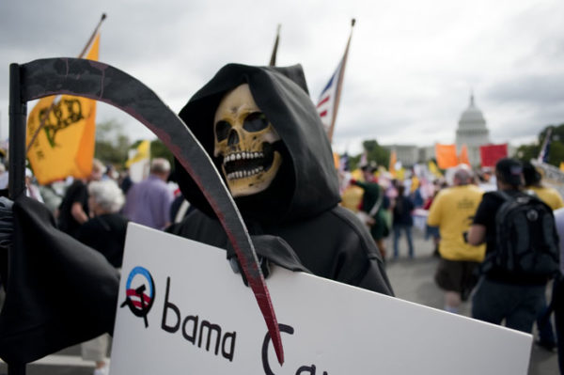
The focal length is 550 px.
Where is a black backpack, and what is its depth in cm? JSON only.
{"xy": [524, 237], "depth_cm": 328.3}
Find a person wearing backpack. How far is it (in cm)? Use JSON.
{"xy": [512, 250], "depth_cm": 332.2}
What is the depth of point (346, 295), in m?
1.64
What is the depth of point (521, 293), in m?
3.41
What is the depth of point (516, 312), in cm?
348.2
